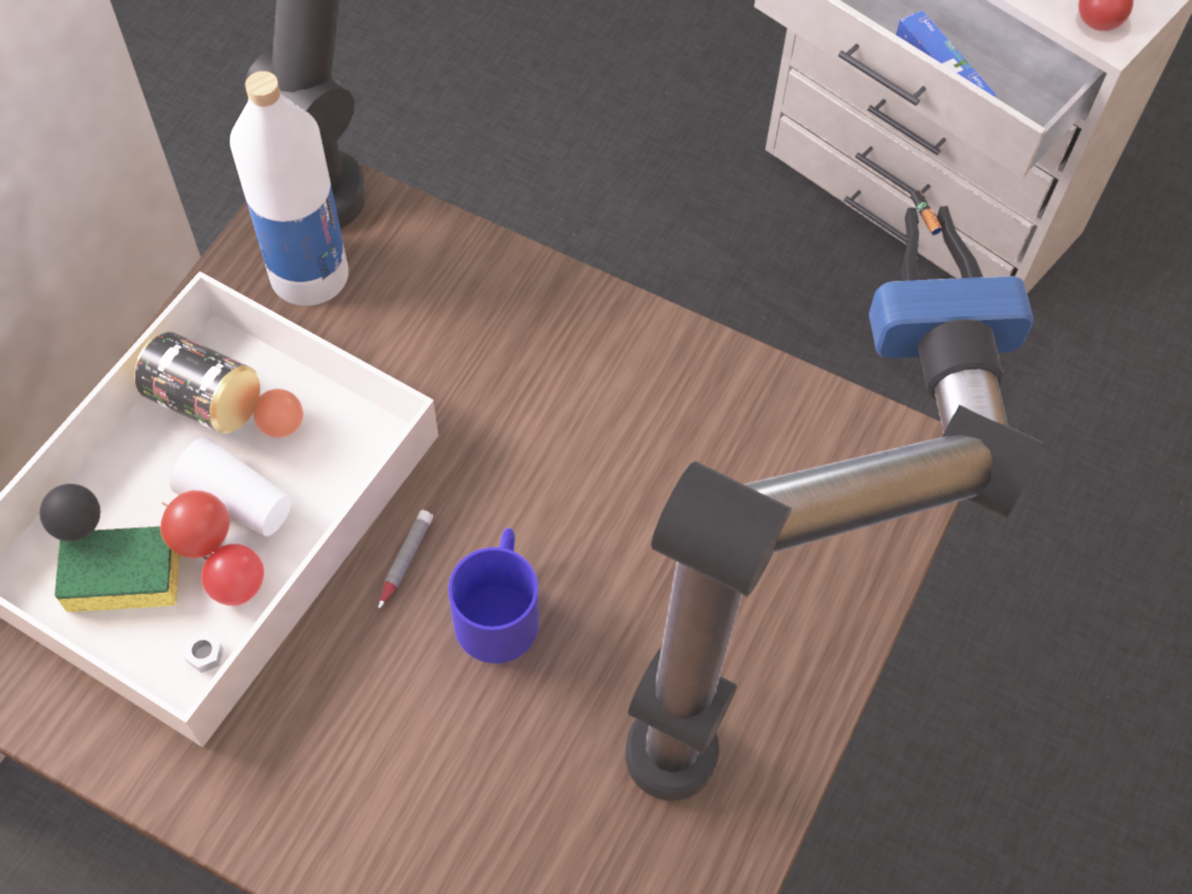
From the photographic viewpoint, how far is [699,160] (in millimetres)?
2948

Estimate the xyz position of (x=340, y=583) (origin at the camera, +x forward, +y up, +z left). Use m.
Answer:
(1.538, -0.138, 0.258)

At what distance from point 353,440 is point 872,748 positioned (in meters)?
1.15

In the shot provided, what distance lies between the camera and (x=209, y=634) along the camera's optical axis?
148.8cm

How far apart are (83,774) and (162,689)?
104 millimetres

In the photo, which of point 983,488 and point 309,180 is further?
point 309,180

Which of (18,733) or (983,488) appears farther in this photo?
(18,733)

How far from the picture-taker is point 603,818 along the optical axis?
1.43m

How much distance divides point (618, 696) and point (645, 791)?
9.9 cm

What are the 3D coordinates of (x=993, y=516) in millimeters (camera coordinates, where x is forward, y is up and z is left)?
(2593, -117, -676)

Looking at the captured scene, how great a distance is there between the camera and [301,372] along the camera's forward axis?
1652 millimetres

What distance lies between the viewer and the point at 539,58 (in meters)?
3.06

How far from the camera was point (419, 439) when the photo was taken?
5.171 feet

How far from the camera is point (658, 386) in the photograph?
65.20 inches

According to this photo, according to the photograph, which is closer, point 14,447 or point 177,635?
point 177,635

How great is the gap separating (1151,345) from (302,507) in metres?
1.79

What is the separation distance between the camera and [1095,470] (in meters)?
2.64
